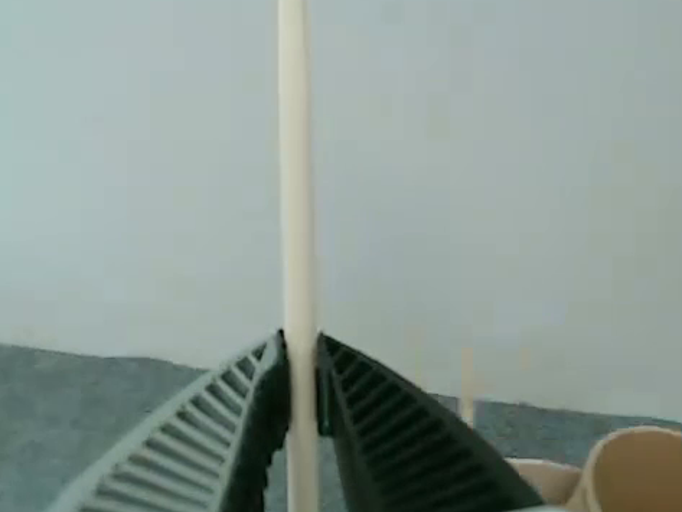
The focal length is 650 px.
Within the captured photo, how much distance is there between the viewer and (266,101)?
1.253 feet

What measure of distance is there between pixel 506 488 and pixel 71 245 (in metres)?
0.436

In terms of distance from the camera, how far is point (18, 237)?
1.517 ft

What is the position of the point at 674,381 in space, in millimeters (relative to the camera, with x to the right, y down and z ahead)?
(262, 98, 521)

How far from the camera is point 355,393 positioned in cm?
10.9

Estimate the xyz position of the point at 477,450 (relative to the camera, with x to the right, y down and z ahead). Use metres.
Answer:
(0.019, 0.027, 0.094)

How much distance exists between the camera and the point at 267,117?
391mm

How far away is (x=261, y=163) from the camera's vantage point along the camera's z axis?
0.417 meters

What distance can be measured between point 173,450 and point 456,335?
440mm

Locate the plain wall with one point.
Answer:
(544,103)

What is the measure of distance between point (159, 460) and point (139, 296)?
16.64 inches

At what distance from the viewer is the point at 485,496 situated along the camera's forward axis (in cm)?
8.6

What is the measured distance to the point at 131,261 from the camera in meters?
0.477

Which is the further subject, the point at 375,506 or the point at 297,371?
the point at 297,371

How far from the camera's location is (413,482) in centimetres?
8.9
